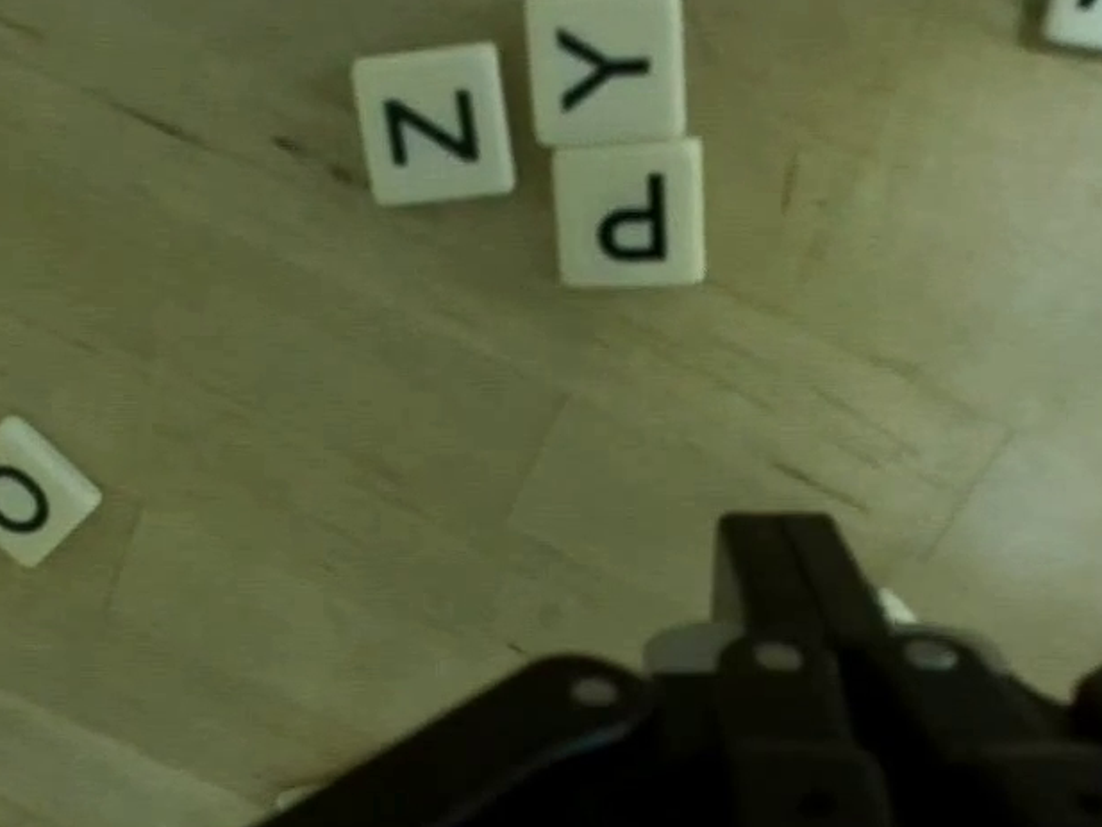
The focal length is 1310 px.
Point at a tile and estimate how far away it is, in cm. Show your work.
Location: (599, 29)
Edge pixels: (529, 70), (682, 58)
Size in the image = √((682 - 529)² + (70 - 58)²) = 153 px
True size ≈ 1.9 cm
Distance = focal length × true size / size in the image = 1310 × 1.9 / 153 = 16.3 cm
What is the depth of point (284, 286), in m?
0.184
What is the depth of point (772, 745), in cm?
10.5
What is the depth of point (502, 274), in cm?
17.8
